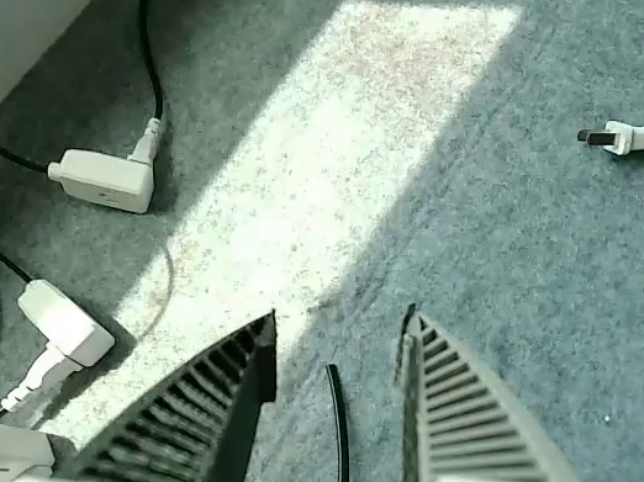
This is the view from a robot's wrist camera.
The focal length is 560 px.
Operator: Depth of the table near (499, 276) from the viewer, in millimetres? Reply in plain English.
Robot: The table near (499, 276) sits 281 mm from the camera.
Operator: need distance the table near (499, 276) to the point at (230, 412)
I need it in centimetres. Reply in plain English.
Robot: The segment joining the table near (499, 276) and the point at (230, 412) has a length of 21.0 cm.
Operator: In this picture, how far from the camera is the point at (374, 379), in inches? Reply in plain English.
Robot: Relative to the camera, the point at (374, 379) sits at a depth of 10.7 in.
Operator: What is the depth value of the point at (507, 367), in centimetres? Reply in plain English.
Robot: Looking through the camera, the point at (507, 367) is about 26.5 cm away.
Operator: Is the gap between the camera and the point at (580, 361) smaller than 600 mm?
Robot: yes
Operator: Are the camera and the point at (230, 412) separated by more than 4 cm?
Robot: yes
